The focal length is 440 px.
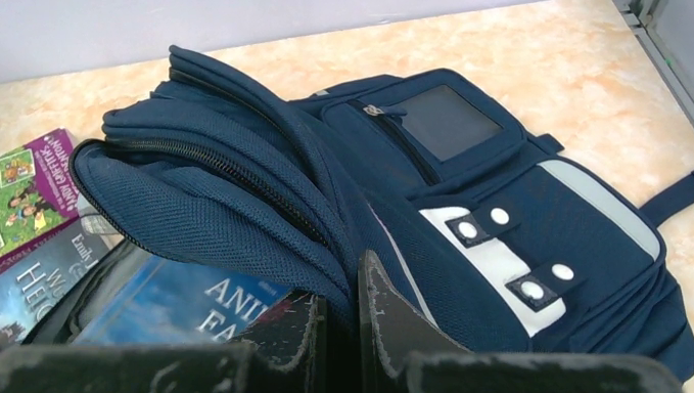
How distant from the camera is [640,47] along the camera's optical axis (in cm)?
50.4

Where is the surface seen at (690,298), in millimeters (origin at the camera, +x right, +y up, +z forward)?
(281, -83, 349)

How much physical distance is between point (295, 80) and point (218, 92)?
0.409 m

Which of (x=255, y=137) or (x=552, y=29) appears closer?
(x=255, y=137)

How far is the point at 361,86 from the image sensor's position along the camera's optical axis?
48.3 cm

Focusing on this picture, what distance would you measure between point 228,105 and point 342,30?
0.477 meters

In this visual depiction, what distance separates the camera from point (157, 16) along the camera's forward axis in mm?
570

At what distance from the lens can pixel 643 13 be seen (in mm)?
566

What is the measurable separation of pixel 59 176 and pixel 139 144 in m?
0.433

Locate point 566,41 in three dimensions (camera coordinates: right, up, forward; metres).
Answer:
(0.267, 0.188, 0.526)

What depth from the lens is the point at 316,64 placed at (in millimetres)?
567

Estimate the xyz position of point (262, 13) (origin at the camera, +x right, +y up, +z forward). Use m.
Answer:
(-0.110, 0.236, 0.574)

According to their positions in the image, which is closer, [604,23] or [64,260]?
[64,260]

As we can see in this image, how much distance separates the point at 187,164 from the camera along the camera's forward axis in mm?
133

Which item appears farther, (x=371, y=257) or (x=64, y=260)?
(x=64, y=260)

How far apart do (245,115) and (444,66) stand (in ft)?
1.393

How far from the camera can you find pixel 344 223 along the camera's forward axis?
0.138 m

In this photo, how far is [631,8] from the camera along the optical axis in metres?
0.576

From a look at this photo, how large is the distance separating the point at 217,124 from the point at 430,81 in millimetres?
379

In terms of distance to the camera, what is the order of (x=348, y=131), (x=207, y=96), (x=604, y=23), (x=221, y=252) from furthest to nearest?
(x=604, y=23) → (x=348, y=131) → (x=207, y=96) → (x=221, y=252)

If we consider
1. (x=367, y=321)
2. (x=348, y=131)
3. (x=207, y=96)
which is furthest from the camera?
(x=348, y=131)

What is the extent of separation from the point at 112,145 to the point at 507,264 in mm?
280

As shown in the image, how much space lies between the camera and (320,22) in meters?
0.587
